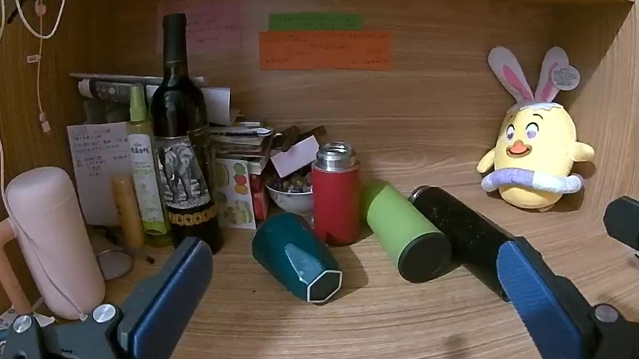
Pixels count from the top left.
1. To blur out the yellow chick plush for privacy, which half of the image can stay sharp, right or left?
left
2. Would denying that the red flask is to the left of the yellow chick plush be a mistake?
yes
